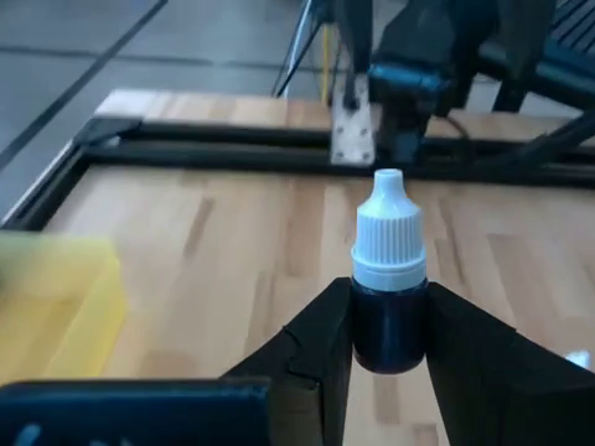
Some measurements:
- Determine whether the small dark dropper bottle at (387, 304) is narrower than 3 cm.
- Yes
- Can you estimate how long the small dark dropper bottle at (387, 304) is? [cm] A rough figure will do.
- Around 5 cm
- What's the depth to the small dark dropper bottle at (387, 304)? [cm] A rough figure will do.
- Around 9 cm
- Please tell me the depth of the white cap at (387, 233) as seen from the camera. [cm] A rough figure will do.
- Around 8 cm
